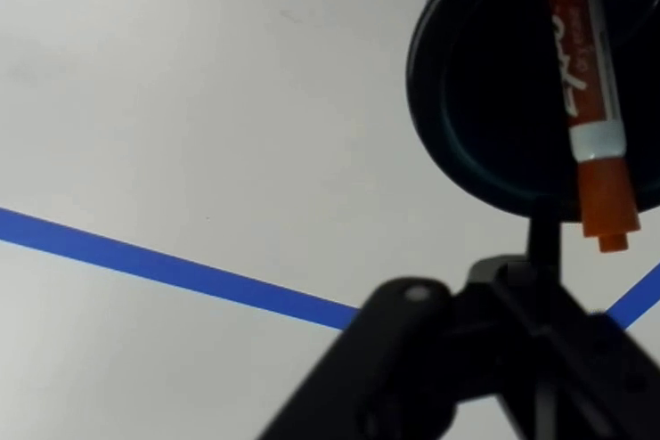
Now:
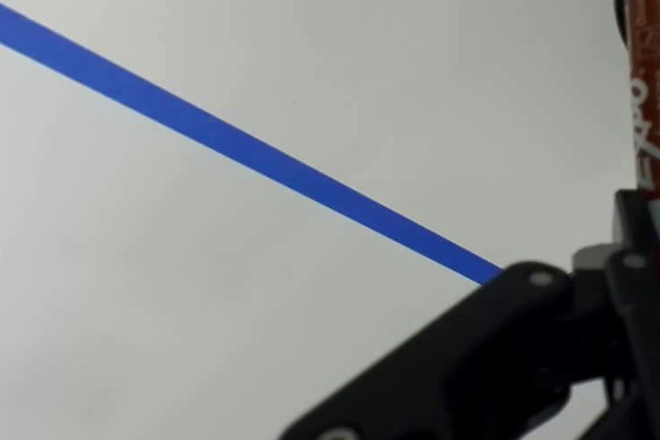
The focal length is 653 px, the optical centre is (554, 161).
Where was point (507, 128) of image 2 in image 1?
[451, 206]
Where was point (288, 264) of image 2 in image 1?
[258, 371]
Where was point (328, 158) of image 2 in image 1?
[262, 264]
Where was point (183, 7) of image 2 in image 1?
[46, 140]
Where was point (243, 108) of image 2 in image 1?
[151, 229]
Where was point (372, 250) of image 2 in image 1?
hidden
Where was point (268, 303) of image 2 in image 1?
[251, 409]
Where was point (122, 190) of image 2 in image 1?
[58, 325]
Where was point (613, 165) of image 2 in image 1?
hidden
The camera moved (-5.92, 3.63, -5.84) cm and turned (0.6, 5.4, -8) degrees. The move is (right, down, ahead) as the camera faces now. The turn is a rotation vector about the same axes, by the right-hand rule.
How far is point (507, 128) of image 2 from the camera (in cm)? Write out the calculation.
In image 1: (451, 206)
Lens distortion: small
Without the rotation = (451, 206) rotated by (-0.6, -5.4, 8) degrees = (381, 194)
Disparity in x = 381 - 507 = -126 px
Pixels from centre = 381 - 554 = -173 px
Depth = (focal length * move right - pixels from centre * move ahead) / disparity = (653 * (-5.92) - (-173) * (-5.84)) / (-126) = (-3865.76 - 1010.32) / (-126) = -4876.08 / (-126) = 38.7 cm
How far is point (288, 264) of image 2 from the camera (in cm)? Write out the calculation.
In image 1: (258, 371)
Lens distortion: small
Without the rotation = (258, 371) rotated by (-0.6, -5.4, 8) degrees = (150, 339)
Disparity in x = 150 - 288 = -138 px
Pixels from centre = 150 - 554 = -404 px
Depth = (focal length * move right - pixels from centre * move ahead) / disparity = (653 * (-5.92) - (-404) * (-5.84)) / (-138) = (-3865.76 - 2359.36) / (-138) = -6225.12 / (-138) = 45.1 cm
